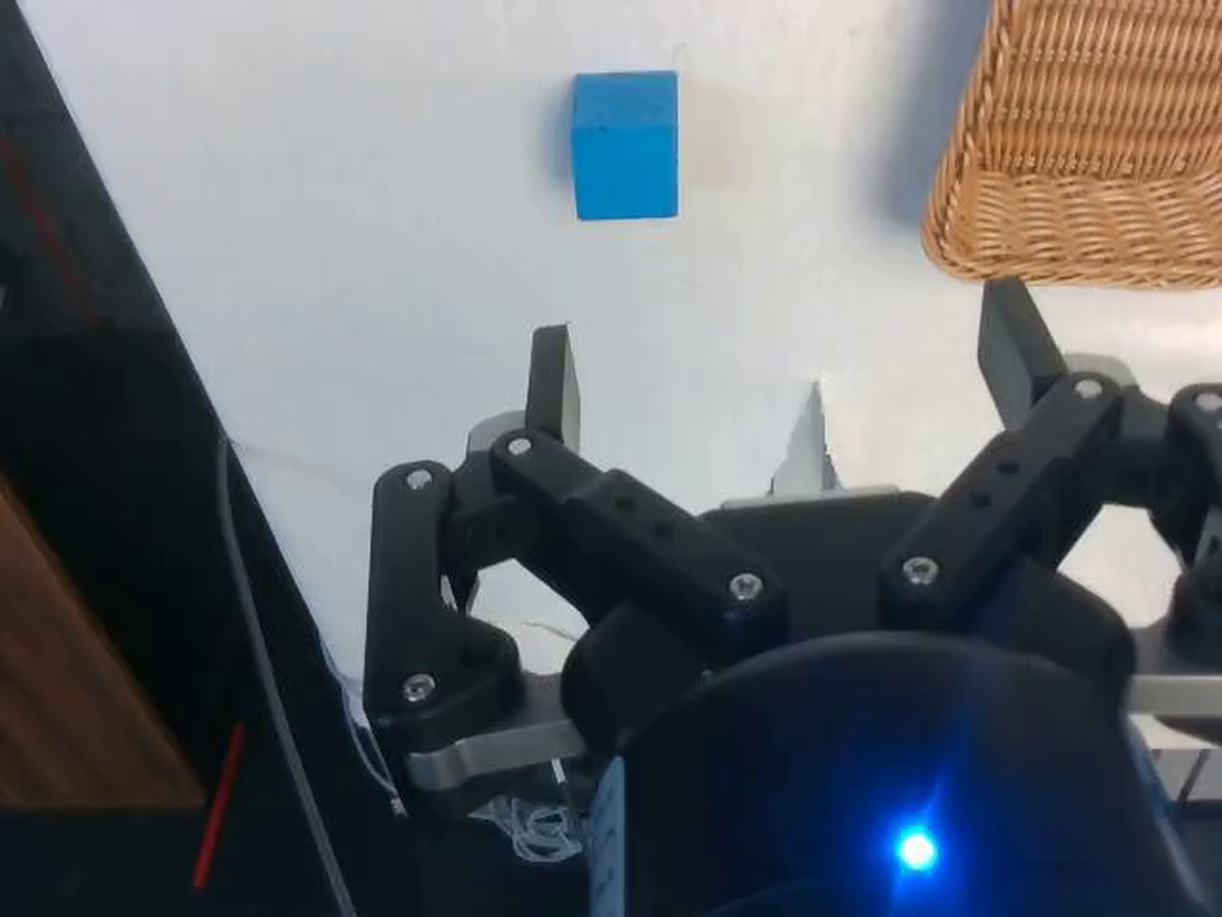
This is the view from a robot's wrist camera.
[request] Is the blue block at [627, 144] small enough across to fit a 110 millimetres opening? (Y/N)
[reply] Y
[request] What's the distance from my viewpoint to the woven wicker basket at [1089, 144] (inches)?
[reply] 22.3 inches
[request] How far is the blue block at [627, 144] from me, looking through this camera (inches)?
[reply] 20.8 inches
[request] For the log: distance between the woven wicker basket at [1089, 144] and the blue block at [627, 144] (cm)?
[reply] 22.8 centimetres
